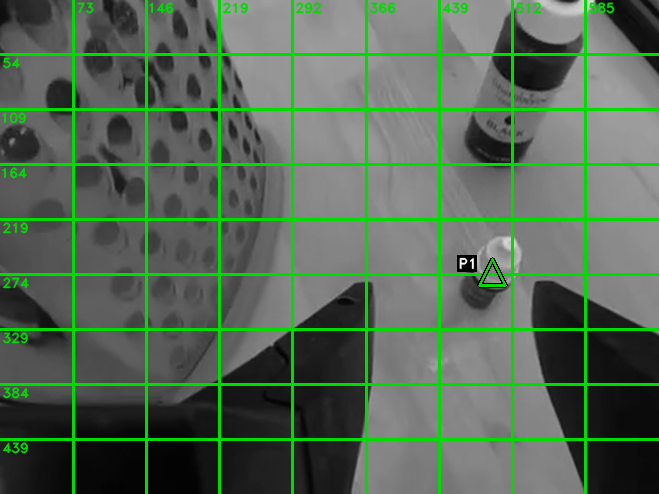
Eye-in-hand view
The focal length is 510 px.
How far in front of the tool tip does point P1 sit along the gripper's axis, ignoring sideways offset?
about 8.3 centimeters

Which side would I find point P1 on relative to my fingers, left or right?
right

